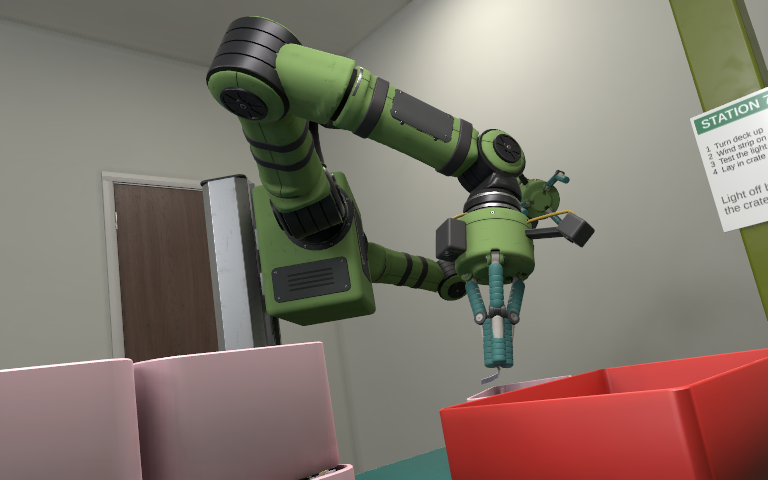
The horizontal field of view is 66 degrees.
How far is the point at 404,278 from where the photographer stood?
1374 mm

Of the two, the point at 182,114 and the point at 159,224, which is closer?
the point at 159,224

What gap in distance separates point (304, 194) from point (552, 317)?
1.985m

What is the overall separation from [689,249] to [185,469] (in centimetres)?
228.8

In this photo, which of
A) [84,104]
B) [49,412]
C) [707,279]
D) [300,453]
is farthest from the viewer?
[84,104]

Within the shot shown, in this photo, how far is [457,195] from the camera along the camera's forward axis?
9.777 feet

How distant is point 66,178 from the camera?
2.856 meters

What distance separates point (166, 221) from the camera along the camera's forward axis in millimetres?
3134

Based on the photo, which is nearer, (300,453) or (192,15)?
(300,453)

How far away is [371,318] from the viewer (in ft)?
11.315

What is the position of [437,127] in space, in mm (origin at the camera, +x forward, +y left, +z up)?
(633, -58, 122)

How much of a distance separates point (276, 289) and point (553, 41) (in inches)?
82.98

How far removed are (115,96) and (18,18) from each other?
21.46 inches

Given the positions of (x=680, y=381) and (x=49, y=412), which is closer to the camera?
(x=49, y=412)

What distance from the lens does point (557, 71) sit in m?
2.571

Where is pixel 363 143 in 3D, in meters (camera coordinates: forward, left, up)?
(3.544, 0.124, 0.584)

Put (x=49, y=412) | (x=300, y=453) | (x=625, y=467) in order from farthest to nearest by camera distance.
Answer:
1. (x=625, y=467)
2. (x=300, y=453)
3. (x=49, y=412)

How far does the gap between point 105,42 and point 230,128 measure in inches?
31.39

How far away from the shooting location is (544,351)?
8.476ft

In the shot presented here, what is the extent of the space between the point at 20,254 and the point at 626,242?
261.6 centimetres

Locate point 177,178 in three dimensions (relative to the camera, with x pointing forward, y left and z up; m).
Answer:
(3.227, 1.137, 0.339)

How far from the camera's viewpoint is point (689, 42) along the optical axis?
74.3 centimetres

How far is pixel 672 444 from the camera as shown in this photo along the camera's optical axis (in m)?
0.234
